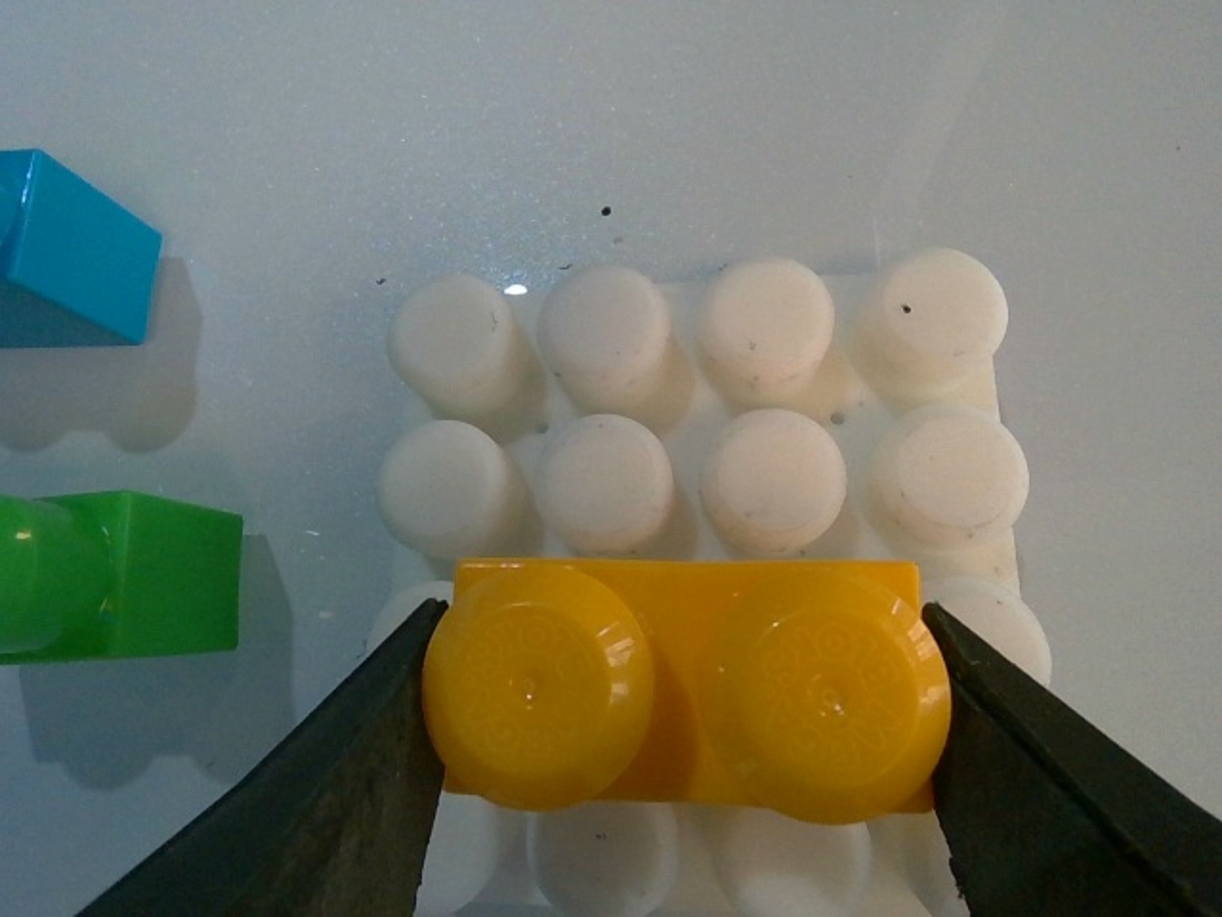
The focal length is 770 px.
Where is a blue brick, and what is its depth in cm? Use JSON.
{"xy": [67, 251], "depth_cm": 16.8}
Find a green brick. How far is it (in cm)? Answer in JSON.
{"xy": [115, 575], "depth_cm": 13.6}
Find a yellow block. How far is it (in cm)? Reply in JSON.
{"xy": [686, 684], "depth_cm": 9.0}
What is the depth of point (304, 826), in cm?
6.2
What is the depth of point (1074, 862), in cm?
6.8
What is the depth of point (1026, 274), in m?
0.165
